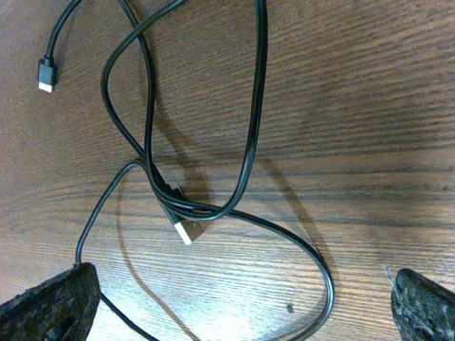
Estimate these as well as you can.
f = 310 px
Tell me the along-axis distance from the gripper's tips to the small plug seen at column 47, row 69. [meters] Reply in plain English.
To be level with the small plug seen at column 47, row 69, the gripper must still advance 0.137m.
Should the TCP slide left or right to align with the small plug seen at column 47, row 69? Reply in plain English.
To line up with the small plug seen at column 47, row 69, the gripper must shift left.
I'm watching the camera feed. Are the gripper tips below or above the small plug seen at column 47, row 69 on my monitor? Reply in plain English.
In the camera image, the gripper tips are below the small plug seen at column 47, row 69.
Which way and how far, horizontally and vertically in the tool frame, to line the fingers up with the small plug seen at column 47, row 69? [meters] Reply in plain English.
To center the small plug seen at column 47, row 69 on the tool axis, the gripper moves 0.133m to the left and 0.048m up.
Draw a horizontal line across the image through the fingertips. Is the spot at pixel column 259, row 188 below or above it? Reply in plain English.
In the image, the spot at pixel column 259, row 188 is above the fingertips.
